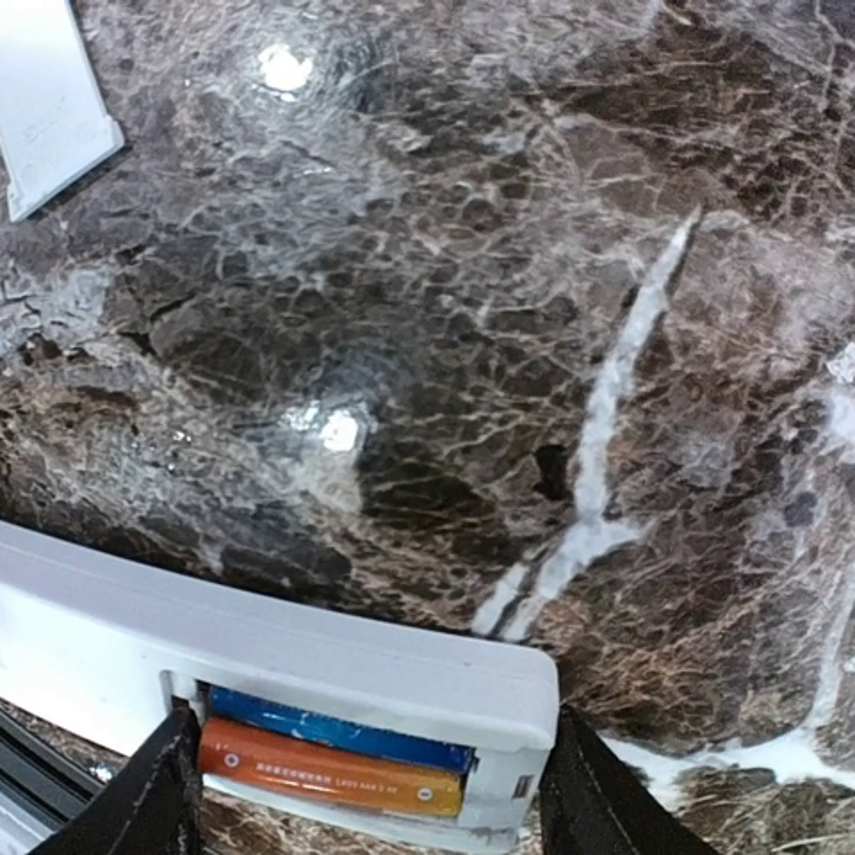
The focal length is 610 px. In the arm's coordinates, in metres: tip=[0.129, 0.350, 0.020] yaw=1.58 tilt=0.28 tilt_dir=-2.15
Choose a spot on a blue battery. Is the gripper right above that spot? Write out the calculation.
Blue battery: pixel (284, 720)
Where the gripper would land: (370, 738)
Error right in the image ~ -0.012 m
Error up in the image ~ 0.009 m
Image right, in the arm's axes = (cos(yaw), sin(yaw)) = (cos(1.58), sin(1.58)) = (-0.009, 1.000)
Image up, in the arm's axes = (-sin(yaw), cos(yaw)) = (-1.000, -0.009)
Move = error right * image right + error up * image up = -0.012 * (-0.009, 1.000) + 0.009 * (-1.000, -0.009) = (-0.009, -0.012) m
New position = tip + move = (0.129, 0.350) + (-0.009, -0.012) = (0.120, 0.338) m
Length of the move = sqrt((-0.009)**2 + (-0.012)**2) = 0.015 m
Lined up (within 0.02 m)? 0.015 < 0.02, so yes
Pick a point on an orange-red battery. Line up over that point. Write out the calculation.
Orange-red battery: pixel (248, 756)
Where the gripper would land: (370, 738)
Error right in the image ~ -0.017 m
Error up in the image ~ 0.003 m
Image right, in the arm's axes = (cos(yaw), sin(yaw)) = (cos(1.58), sin(1.58)) = (-0.009, 1.000)
Image up, in the arm's axes = (-sin(yaw), cos(yaw)) = (-1.000, -0.009)
Move = error right * image right + error up * image up = -0.017 * (-0.009, 1.000) + 0.003 * (-1.000, -0.009) = (-0.003, -0.017) m
New position = tip + move = (0.129, 0.350) + (-0.003, -0.017) = (0.126, 0.333) m
Length of the move = sqrt((-0.003)**2 + (-0.017)**2) = 0.017 m
Lined up to begin with (within 0.02 m)? 0.017 < 0.02, so yes
